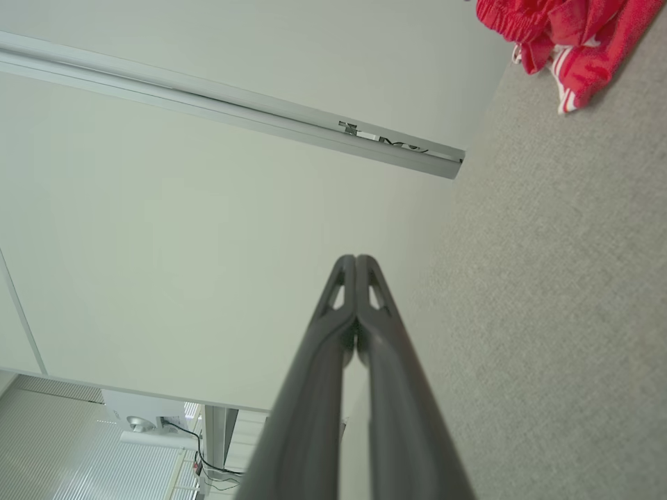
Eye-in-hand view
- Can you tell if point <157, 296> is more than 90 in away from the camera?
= No.
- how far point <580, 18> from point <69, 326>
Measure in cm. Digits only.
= 129.9
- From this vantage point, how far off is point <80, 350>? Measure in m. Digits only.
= 1.100
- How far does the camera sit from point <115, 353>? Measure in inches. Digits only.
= 43.2
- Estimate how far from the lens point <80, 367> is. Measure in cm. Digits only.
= 115.2
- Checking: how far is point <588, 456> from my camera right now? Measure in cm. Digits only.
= 15.1
